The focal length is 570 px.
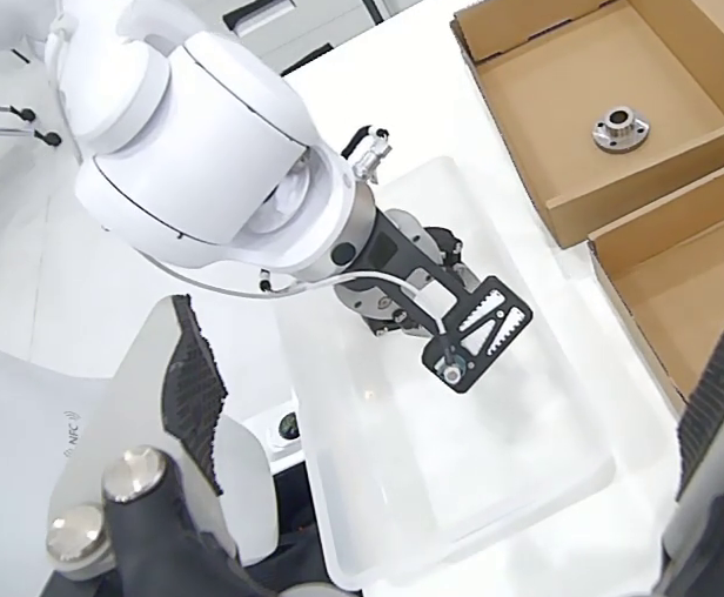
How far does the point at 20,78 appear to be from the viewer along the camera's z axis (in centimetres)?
319.8

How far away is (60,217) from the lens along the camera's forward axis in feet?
7.92

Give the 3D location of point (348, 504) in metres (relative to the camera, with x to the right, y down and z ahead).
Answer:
(-0.012, 0.165, 0.477)

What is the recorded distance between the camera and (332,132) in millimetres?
739

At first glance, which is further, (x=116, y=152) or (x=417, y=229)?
(x=417, y=229)

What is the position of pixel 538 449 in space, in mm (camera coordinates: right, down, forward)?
(135, 121, 438)

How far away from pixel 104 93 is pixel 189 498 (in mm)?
233

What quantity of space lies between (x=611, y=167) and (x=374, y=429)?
0.34 m

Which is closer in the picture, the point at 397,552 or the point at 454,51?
the point at 397,552

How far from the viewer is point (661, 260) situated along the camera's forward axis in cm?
45.1

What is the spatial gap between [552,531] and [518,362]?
0.14m

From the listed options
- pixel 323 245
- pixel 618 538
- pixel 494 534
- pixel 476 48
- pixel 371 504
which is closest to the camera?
pixel 323 245

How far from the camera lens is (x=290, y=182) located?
32.2 centimetres

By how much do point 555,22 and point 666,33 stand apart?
0.14 meters

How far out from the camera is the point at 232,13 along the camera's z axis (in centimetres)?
106.0

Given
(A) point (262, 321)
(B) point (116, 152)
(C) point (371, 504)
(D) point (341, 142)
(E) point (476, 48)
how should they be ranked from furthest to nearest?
(A) point (262, 321), (D) point (341, 142), (E) point (476, 48), (C) point (371, 504), (B) point (116, 152)

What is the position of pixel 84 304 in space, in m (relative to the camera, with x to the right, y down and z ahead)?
(-0.899, 0.016, 2.081)

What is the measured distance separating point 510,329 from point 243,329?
4.655 feet

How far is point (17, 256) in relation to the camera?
2.41 meters

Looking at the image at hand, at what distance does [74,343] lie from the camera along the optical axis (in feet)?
6.59

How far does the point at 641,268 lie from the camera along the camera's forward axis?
45.5 centimetres

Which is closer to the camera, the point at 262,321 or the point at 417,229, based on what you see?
the point at 417,229

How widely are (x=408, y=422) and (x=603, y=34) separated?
19.27 inches
